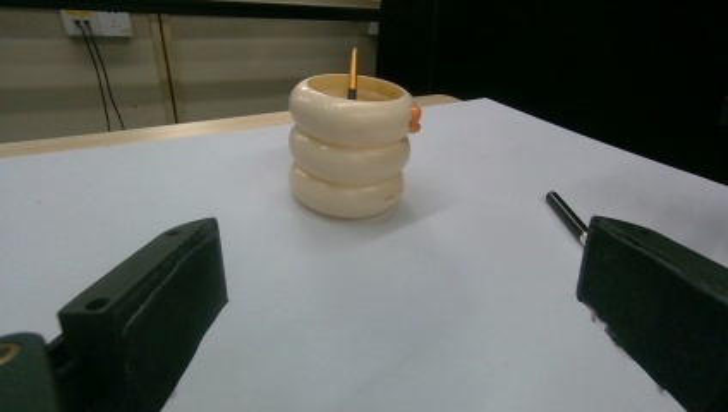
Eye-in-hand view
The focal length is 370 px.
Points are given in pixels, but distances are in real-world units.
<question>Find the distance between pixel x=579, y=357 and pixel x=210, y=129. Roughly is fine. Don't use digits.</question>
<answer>forty-seven centimetres</answer>
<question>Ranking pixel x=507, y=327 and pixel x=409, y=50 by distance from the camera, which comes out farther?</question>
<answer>pixel x=409, y=50</answer>
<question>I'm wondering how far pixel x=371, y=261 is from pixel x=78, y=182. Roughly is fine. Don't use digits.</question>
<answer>twenty-six centimetres</answer>
